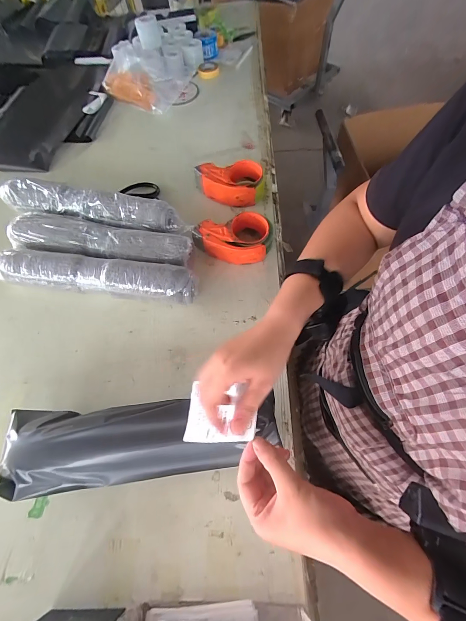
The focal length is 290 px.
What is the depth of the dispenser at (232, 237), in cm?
60.6
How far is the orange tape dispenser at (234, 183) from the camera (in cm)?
68.6
